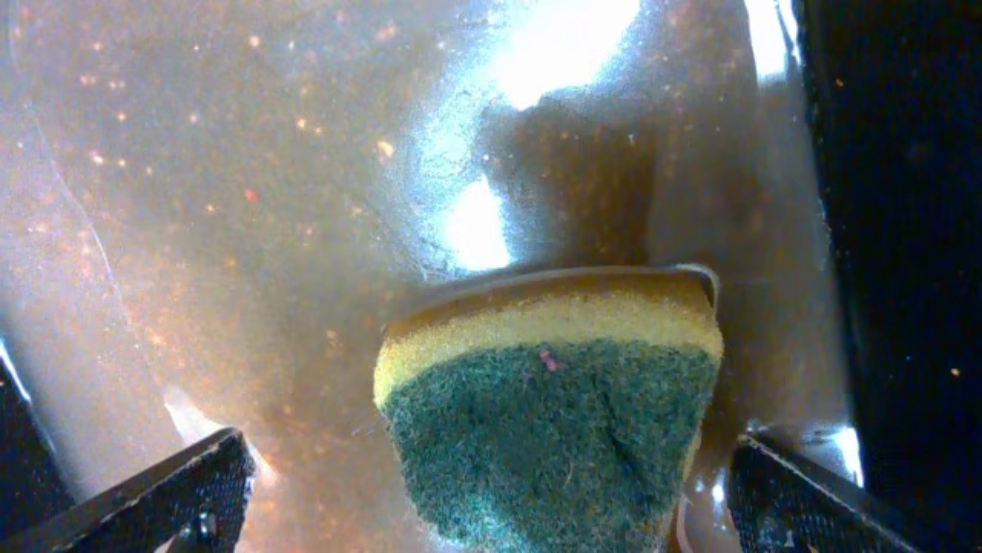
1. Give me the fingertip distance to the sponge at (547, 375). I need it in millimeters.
29 mm
